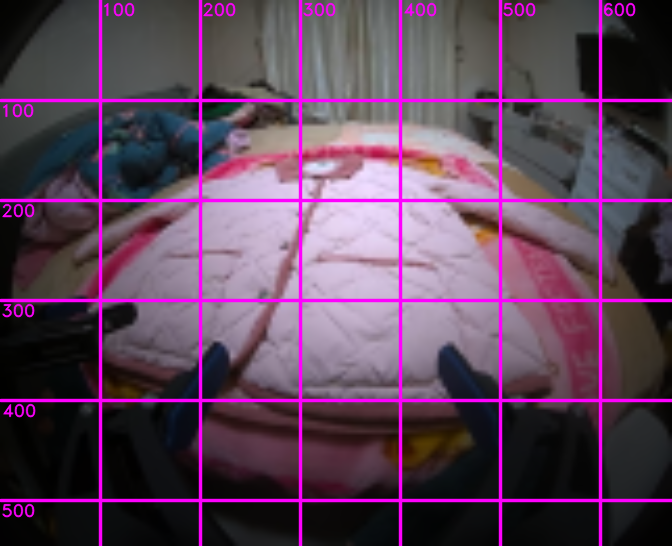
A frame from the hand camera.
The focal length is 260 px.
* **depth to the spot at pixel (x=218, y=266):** 298 mm
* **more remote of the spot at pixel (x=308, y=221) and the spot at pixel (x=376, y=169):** The spot at pixel (x=376, y=169)
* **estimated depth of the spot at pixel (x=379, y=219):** 376 mm
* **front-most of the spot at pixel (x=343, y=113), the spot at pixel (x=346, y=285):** The spot at pixel (x=346, y=285)
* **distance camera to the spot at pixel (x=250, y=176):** 614 mm
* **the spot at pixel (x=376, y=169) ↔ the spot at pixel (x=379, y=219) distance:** 269 mm
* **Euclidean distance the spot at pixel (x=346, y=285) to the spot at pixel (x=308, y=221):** 170 mm
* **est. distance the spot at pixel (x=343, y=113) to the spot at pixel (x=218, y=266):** 2713 mm
